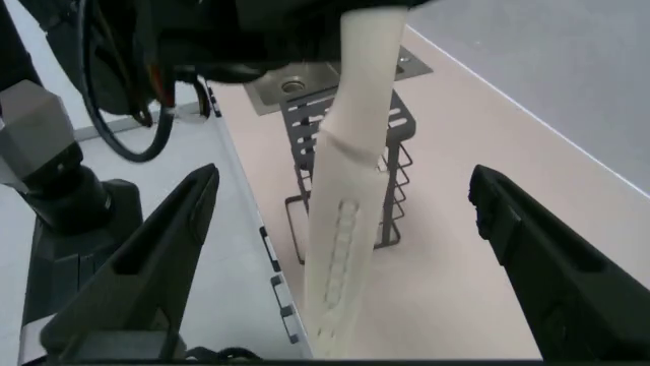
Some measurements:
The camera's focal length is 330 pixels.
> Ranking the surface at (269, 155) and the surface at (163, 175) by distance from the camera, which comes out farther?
the surface at (163, 175)
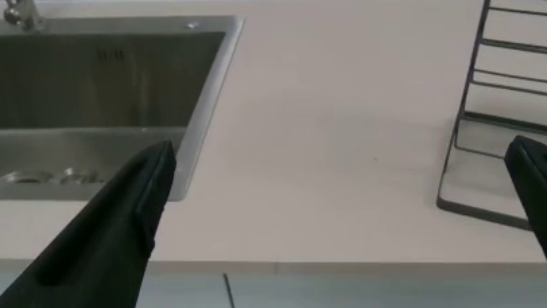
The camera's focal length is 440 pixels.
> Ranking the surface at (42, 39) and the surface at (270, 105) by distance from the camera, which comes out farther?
the surface at (42, 39)
